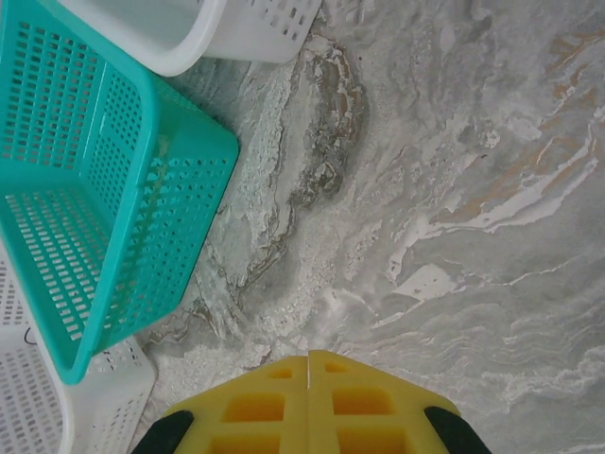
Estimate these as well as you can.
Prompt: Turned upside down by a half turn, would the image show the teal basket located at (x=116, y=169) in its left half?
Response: No.

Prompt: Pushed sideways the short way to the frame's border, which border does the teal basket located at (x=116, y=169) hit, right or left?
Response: Left.

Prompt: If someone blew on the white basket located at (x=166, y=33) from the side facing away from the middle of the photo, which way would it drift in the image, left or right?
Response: Right.

